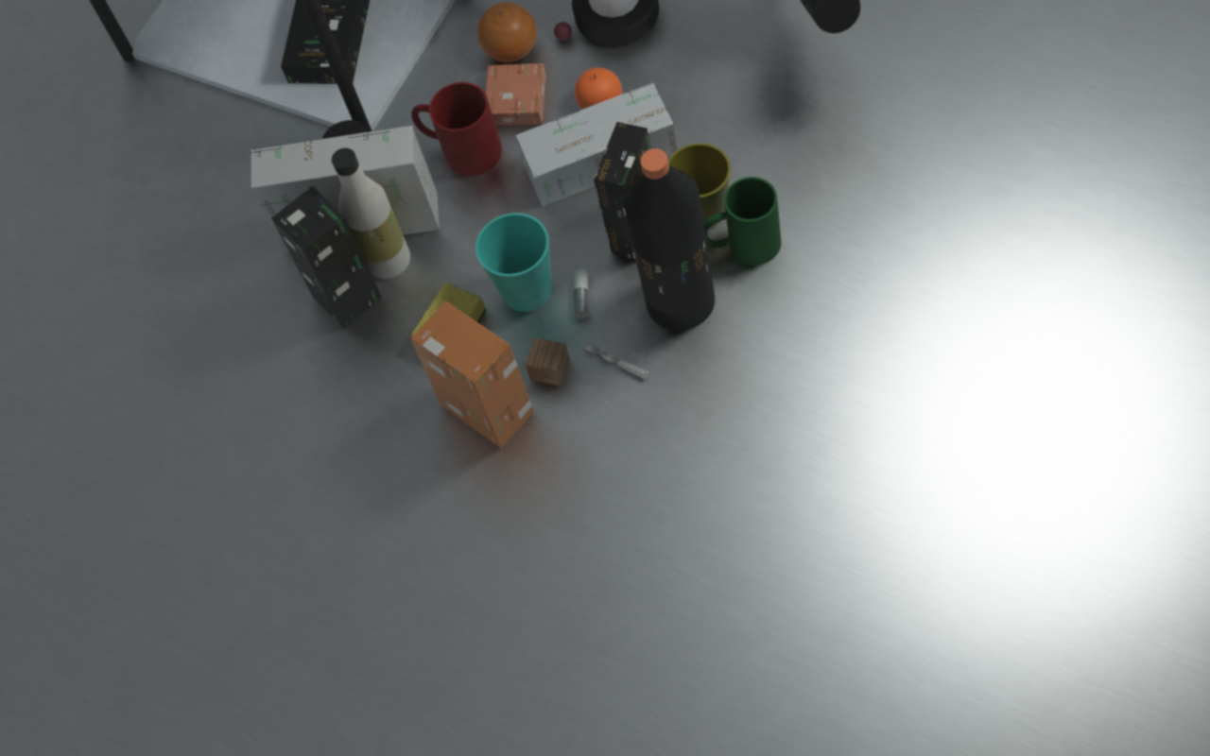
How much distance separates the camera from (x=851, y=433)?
7.399ft

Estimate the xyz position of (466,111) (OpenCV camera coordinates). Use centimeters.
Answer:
(-18.4, -35.5, 250.2)

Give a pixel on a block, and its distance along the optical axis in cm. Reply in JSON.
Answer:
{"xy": [547, 361], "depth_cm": 231.0}

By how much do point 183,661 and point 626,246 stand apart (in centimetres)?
74.4

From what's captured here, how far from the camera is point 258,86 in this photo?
2.608 meters

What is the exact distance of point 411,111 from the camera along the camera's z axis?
8.122ft

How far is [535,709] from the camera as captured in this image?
214.4cm

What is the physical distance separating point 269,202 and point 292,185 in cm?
4.7

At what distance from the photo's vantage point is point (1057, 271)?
232.2 cm

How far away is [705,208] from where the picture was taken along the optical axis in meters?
2.363

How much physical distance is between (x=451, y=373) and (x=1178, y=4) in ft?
3.594

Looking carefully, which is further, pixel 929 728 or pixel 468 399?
pixel 468 399

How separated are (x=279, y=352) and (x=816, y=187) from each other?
0.722 metres

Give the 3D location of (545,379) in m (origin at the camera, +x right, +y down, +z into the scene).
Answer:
(-0.073, 0.002, 2.331)

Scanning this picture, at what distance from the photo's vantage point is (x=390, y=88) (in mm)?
2577

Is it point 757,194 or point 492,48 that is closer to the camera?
point 757,194

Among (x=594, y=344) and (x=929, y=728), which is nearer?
(x=929, y=728)

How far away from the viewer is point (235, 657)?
2.223 metres
